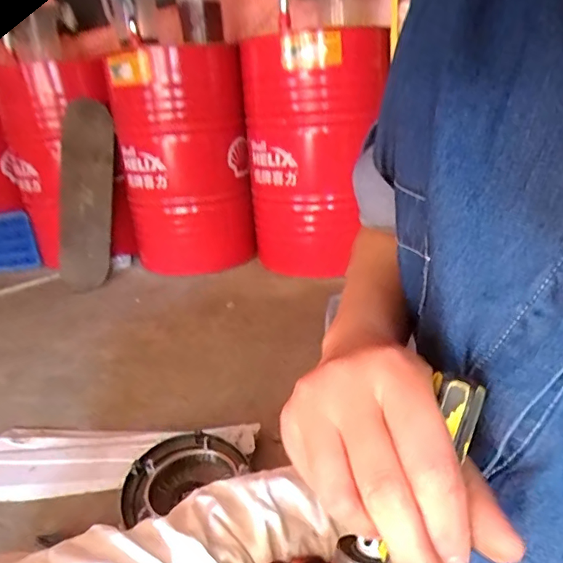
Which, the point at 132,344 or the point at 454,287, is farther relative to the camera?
the point at 132,344

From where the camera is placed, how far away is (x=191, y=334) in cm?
141.6

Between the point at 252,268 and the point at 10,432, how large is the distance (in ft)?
3.360

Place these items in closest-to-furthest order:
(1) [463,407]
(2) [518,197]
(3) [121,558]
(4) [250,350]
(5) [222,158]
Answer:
(1) [463,407] → (2) [518,197] → (3) [121,558] → (4) [250,350] → (5) [222,158]

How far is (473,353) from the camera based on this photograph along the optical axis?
21.0 centimetres

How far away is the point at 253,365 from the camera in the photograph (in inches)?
48.54

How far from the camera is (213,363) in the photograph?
126.8 cm

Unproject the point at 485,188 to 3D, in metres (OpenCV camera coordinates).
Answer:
(0.095, -0.043, 0.216)

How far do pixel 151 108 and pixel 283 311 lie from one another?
2.928 ft

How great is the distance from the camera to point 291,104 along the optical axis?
164.2cm

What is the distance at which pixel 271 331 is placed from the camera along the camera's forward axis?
1393mm

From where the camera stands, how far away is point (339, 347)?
27.6 cm

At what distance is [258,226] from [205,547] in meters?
1.602

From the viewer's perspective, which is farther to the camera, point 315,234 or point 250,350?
point 315,234

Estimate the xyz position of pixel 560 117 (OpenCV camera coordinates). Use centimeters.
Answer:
(11.2, -6.6, 18.6)

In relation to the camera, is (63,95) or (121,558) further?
(63,95)

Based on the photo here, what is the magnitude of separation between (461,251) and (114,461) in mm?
903

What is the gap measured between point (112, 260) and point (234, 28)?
106.6 cm

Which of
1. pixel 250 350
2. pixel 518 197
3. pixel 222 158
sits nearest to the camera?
pixel 518 197

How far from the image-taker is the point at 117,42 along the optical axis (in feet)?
5.379

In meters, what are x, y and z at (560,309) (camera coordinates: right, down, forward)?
(0.113, 0.011, 0.189)

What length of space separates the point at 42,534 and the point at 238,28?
73.37 inches

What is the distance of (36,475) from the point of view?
926 mm
